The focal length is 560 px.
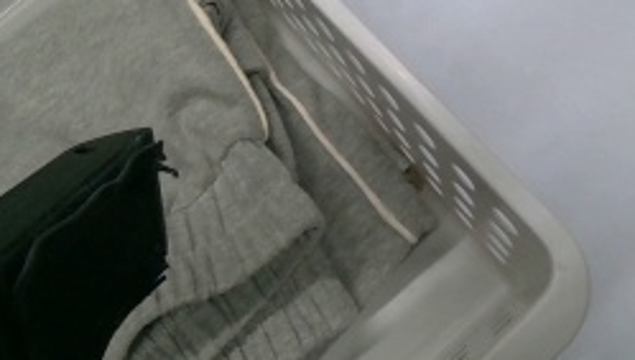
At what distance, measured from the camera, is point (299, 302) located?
192mm

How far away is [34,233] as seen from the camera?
2.68 inches

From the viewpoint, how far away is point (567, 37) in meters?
0.208

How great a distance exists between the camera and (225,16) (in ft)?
0.690

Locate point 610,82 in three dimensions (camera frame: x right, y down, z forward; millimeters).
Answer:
(113, -37, 198)

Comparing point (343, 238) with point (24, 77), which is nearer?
point (343, 238)

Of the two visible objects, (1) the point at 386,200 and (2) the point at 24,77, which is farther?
(2) the point at 24,77

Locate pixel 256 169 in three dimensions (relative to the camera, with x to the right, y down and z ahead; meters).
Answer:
(-0.020, -0.004, 0.189)

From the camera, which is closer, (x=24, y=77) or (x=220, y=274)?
(x=220, y=274)

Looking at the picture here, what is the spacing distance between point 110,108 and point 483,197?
0.167 metres

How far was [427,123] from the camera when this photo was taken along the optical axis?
0.133 meters

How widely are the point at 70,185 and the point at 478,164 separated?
0.271 ft

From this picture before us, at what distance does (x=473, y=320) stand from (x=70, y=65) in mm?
199

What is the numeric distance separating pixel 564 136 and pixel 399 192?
0.068m

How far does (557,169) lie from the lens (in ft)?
0.648

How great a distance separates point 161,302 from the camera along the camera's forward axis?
0.194m

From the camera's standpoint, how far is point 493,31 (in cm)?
21.8
